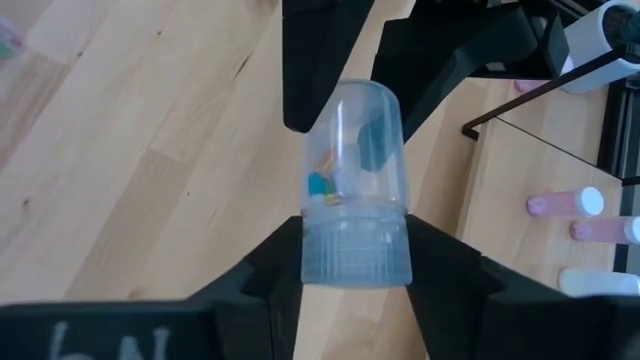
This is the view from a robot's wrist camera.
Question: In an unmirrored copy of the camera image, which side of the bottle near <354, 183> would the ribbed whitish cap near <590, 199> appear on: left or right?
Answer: right

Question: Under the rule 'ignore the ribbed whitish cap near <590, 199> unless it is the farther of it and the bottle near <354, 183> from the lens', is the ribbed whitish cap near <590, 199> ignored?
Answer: no

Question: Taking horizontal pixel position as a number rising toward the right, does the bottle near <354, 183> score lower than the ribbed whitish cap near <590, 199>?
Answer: yes

